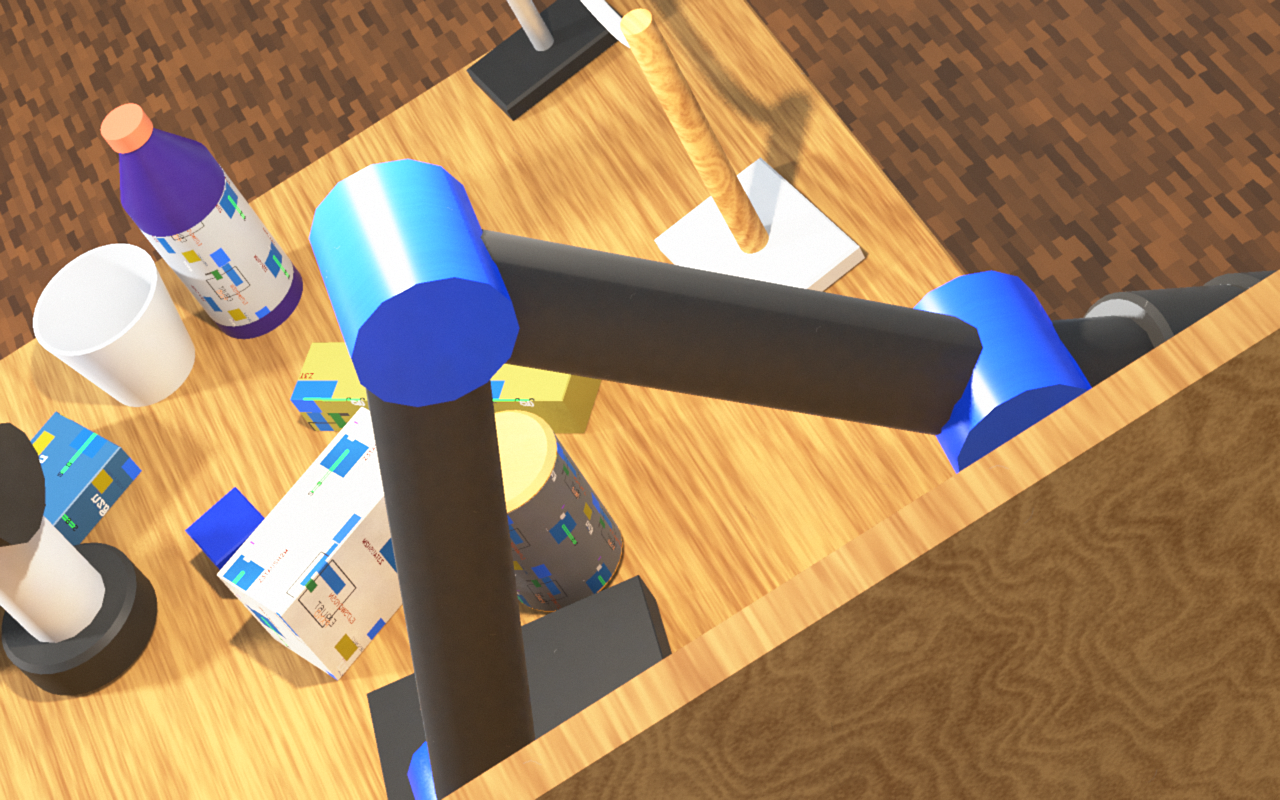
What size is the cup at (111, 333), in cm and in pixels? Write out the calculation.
Physical size ≈ 10.9 cm
Endpoints: (75, 259), (147, 404)
Size in pixels = √((147 - 75)² + (404 - 259)²) = 162 px
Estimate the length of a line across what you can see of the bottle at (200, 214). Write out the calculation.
Physical size ≈ 6.5 cm
Endpoints: (155, 248), (236, 188)
Size in pixels = √((236 - 155)² + (248 - 188)²) = 101 px
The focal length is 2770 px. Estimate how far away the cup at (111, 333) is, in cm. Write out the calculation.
Depth = focal length · physical size / size in pixels = 2770 · 10.9 / 162 = 186.4 cm
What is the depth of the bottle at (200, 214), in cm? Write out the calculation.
Depth = focal length · physical size / size in pixels = 2770 · 6.5 / 101 = 178.3 cm
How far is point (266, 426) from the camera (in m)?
1.817
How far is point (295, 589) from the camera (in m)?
1.619
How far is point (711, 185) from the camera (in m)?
1.677
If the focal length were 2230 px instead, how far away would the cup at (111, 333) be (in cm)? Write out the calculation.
Depth = focal length · physical size / size in pixels = 2230 · 10.9 / 162 = 150.0 cm
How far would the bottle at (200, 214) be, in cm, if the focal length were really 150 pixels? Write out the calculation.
Depth = focal length · physical size / size in pixels = 150 · 6.5 / 101 = 9.7 cm
